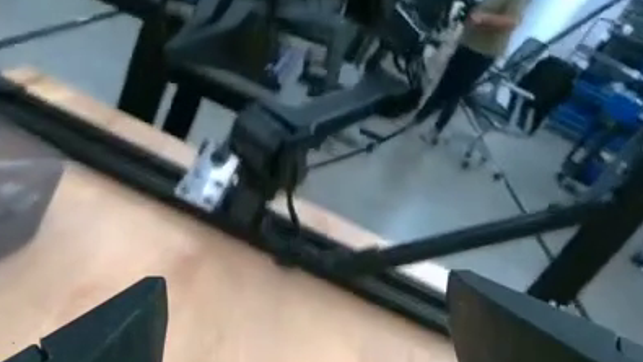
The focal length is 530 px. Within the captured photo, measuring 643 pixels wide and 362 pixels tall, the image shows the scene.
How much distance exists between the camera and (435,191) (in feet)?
12.06

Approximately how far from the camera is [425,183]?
3718mm

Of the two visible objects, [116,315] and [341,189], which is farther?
[341,189]

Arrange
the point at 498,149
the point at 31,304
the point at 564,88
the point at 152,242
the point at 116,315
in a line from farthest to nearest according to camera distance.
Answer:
the point at 498,149 > the point at 564,88 > the point at 152,242 > the point at 31,304 > the point at 116,315

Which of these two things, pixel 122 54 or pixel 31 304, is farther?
pixel 122 54

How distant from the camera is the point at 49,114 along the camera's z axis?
0.63 m

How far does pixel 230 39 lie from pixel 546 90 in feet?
14.41

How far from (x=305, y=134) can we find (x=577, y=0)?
470.6 centimetres

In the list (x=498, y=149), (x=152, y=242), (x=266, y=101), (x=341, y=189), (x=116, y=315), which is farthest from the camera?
(x=498, y=149)

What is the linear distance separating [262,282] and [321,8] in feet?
1.00

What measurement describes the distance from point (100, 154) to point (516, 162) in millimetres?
4808

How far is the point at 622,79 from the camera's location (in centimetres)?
491.7

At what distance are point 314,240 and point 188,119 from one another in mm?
471

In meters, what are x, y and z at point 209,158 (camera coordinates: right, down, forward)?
(-0.156, -0.030, 0.717)

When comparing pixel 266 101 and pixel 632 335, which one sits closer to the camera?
pixel 266 101

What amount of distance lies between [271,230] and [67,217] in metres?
0.24

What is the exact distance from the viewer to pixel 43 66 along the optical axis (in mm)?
2592

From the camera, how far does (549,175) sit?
16.683 ft

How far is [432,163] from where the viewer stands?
413.3 cm

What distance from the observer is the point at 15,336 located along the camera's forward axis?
1.208 ft

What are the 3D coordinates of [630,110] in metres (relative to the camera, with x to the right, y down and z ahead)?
(2.669, -0.611, 4.976)

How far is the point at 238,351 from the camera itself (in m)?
0.47

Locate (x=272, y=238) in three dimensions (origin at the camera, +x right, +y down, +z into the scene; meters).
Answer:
(-0.060, 0.069, 0.628)
